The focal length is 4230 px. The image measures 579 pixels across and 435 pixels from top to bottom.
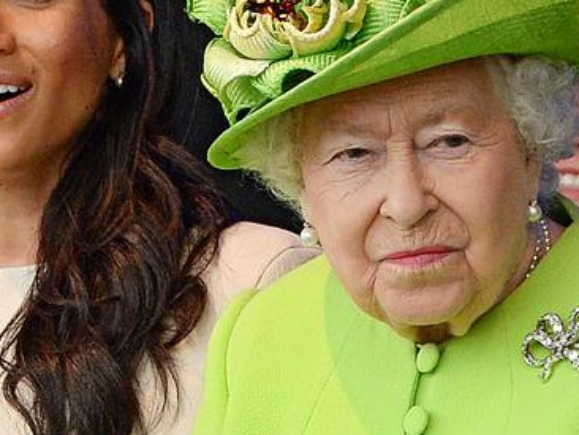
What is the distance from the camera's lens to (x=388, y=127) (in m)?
4.86

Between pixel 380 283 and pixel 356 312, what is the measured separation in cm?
50

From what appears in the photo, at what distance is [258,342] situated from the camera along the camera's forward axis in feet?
18.0

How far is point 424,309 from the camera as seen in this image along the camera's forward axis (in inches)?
192

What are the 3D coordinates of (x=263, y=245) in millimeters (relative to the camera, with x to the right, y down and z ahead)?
(-39, 42, 6313)

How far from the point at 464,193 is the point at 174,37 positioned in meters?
1.95

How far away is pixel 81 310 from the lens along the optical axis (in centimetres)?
630

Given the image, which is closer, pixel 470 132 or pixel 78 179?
pixel 470 132

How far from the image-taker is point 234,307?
567 cm

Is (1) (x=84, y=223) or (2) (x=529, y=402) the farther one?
(1) (x=84, y=223)

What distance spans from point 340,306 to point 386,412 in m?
0.33

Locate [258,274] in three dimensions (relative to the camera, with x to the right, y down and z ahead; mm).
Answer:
(-45, 84, 6239)

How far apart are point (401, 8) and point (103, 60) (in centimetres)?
178

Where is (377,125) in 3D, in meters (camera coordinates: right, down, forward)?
(0.10, -0.11, 4.87)

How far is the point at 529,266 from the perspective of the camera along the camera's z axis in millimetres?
5074

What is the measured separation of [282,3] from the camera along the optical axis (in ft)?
16.2

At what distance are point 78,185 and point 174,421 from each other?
0.56 meters

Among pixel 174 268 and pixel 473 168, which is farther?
pixel 174 268

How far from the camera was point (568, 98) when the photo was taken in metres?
5.02

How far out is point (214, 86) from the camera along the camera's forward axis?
16.7 ft

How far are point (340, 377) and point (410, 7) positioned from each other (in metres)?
0.66
